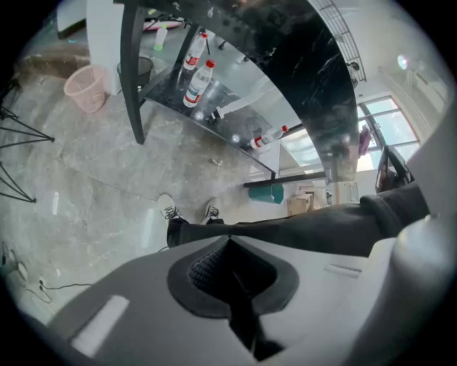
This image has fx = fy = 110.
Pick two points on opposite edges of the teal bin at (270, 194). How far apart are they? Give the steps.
Actual span ≈ 32.6 cm
Edge pixels: (248, 194), (283, 194)
Apparent span = 283 - 248 = 35 px
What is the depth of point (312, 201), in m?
1.620
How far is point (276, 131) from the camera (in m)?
0.468
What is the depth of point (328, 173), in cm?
37.7
